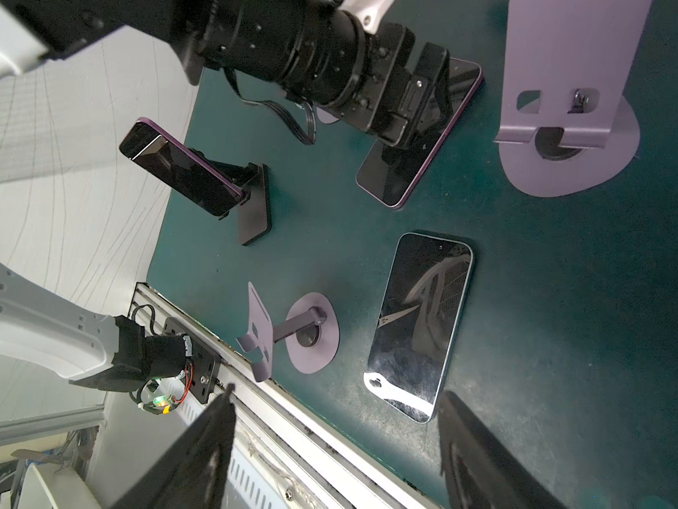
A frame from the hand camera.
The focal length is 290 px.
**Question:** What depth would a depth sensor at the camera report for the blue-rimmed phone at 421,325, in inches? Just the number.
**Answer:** 9.9

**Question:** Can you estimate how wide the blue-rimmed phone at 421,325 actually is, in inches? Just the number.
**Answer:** 2.7

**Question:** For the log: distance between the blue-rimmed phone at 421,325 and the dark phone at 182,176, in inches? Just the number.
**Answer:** 13.6

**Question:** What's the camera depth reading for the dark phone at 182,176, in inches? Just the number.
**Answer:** 15.1

